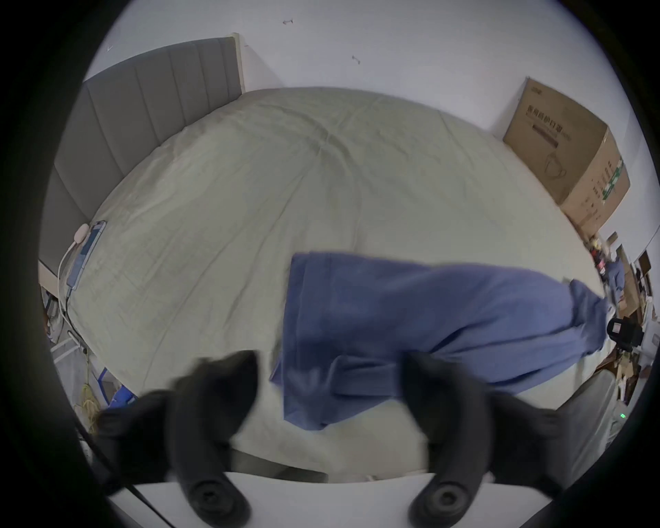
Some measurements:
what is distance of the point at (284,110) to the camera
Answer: Approx. 426 millimetres
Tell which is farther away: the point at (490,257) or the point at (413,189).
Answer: The point at (413,189)
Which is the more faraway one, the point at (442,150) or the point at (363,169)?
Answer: The point at (442,150)
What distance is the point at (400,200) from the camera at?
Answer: Approx. 241 millimetres
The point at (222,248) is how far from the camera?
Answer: Approx. 186 millimetres
